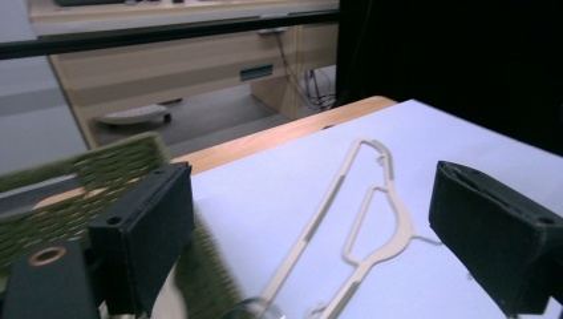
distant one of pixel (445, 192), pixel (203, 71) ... pixel (203, 71)
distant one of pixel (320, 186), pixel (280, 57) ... pixel (280, 57)
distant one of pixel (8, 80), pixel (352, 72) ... pixel (352, 72)
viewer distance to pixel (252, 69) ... 1.59 m
